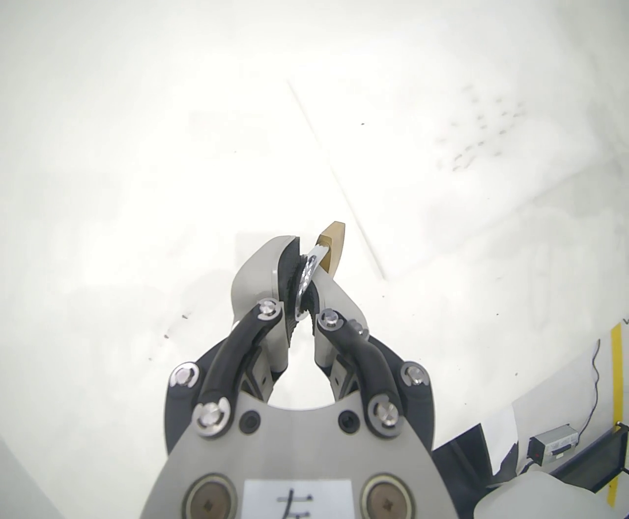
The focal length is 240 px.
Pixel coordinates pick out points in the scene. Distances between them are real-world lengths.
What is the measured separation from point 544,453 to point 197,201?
1893 mm

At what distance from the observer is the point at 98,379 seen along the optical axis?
0.197 meters

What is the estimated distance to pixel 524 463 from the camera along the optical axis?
110.5 cm

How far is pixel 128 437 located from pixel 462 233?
37.5 centimetres

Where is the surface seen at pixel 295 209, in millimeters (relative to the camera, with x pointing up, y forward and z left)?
(43, 203, 9)

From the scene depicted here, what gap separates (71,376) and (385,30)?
415 mm

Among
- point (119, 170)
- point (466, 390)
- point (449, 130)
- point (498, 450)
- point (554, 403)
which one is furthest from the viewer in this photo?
point (554, 403)

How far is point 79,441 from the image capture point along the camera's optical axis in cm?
20.0

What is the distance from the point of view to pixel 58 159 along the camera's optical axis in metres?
0.171

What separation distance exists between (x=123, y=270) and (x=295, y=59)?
0.226 meters

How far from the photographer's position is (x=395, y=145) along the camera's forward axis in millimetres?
207

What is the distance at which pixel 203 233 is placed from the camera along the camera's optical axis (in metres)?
0.195

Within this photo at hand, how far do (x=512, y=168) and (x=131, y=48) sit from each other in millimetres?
360

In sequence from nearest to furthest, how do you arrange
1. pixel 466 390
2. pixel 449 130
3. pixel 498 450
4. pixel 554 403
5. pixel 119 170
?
1. pixel 119 170
2. pixel 449 130
3. pixel 466 390
4. pixel 498 450
5. pixel 554 403

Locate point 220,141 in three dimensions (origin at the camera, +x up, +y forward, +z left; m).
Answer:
(0.096, 0.188, 0.069)

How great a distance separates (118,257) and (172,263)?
43 mm

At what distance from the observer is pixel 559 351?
27.0 cm

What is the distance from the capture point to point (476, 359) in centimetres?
25.0

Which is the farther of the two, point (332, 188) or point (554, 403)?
point (554, 403)

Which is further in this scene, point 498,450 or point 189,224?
point 498,450

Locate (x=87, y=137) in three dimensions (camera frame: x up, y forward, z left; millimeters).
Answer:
(97, 173, 173)

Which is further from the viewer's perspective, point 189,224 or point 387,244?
point 387,244

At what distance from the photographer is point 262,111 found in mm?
190
